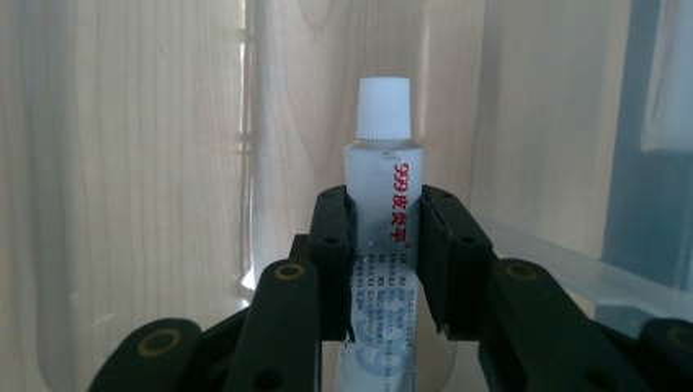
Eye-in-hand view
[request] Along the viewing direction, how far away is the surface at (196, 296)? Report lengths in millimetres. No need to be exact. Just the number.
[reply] 151
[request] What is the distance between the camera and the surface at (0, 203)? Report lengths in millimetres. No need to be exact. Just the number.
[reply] 138
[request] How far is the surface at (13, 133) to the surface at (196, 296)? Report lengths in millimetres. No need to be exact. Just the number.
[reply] 94
